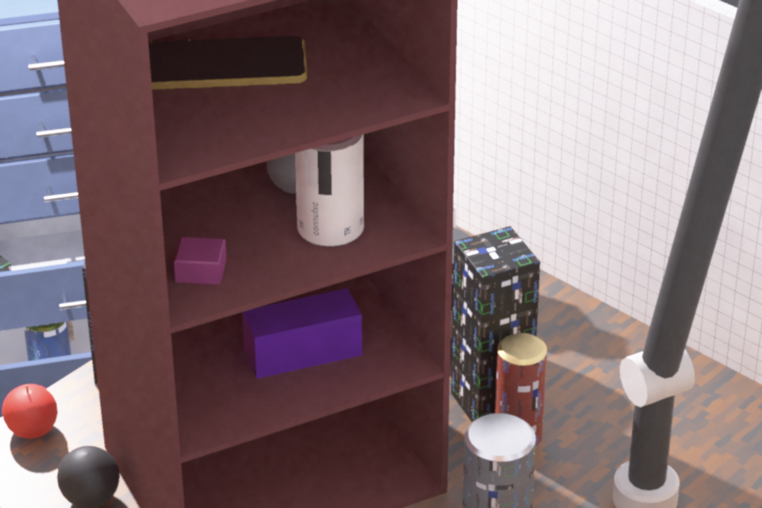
How far would I have to move to get from the phone at x=227, y=62 to the block at x=302, y=332 in a straight line? Use a full sentence.
Taking depth into account, the phone at x=227, y=62 and the block at x=302, y=332 are 0.30 meters apart.
I'd like the distance from the camera to the block at x=302, y=332. Use a full sentence.
The block at x=302, y=332 has a depth from the camera of 2.23 meters.
From the camera, how far is the can at x=498, y=463? Use a full sentence.
The distance between the lens and the can at x=498, y=463 is 2.24 meters.
Compute the depth of the phone at x=227, y=62 in camera coordinates. Use a full sentence.
The phone at x=227, y=62 is at a depth of 2.10 meters.
